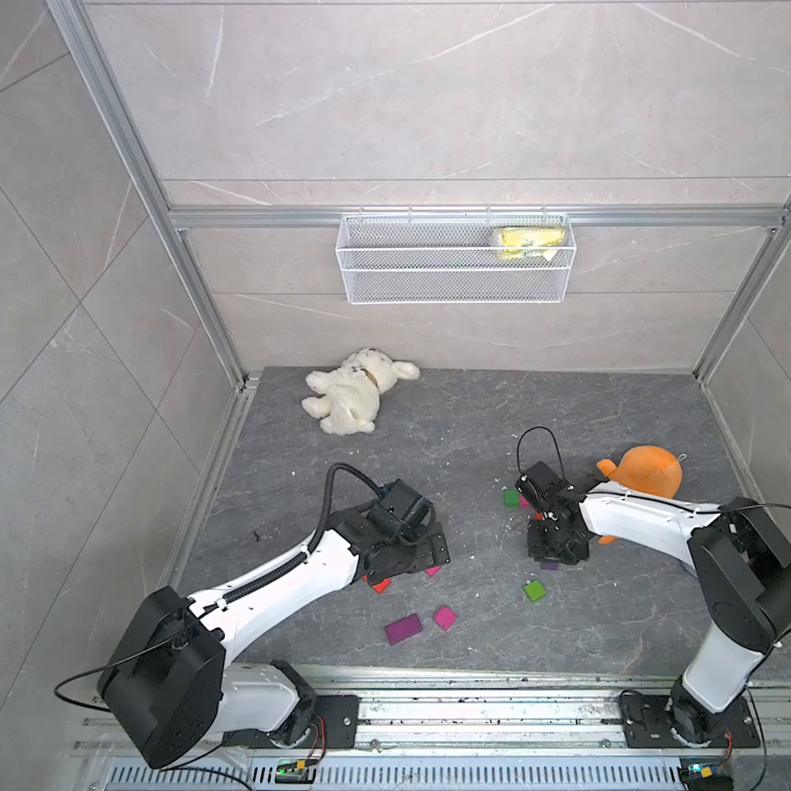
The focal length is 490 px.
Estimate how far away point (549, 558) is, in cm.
82.9
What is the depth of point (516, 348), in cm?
121.3
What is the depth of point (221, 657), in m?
0.414
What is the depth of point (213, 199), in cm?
92.6
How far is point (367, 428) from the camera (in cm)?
107.6
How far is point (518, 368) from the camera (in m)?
1.249
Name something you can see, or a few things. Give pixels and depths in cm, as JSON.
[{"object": "green cube block", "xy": [536, 591], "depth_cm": 87.7}, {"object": "yellow sponge in basket", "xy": [512, 243], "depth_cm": 87.0}, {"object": "white wire mesh basket", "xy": [488, 258], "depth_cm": 91.5}, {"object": "white plush dog", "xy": [347, 405], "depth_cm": 104.4}, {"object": "pink cube block", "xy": [446, 618], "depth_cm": 84.8}, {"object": "purple rectangular block", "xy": [400, 630], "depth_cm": 83.7}]
